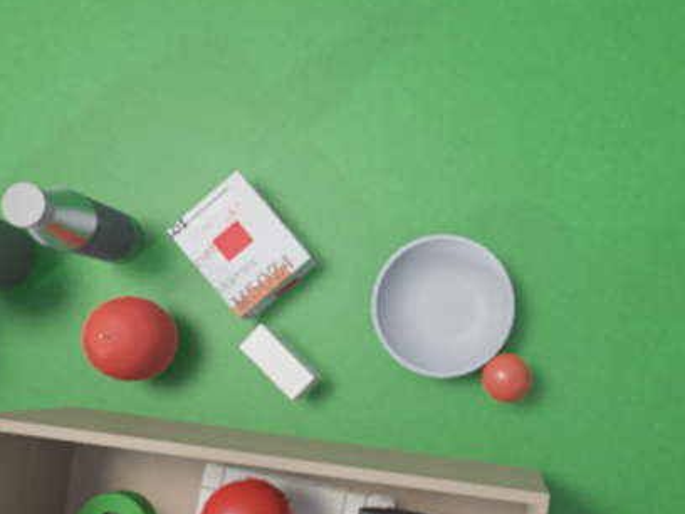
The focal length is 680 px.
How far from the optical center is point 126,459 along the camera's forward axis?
0.603 m

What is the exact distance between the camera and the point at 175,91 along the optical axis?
2.139 ft

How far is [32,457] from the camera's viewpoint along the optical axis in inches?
22.24

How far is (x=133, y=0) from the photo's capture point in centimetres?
67.4

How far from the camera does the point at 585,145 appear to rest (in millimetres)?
564

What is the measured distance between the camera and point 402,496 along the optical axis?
545 mm

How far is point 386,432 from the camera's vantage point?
0.560m

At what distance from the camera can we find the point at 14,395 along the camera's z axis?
0.638m
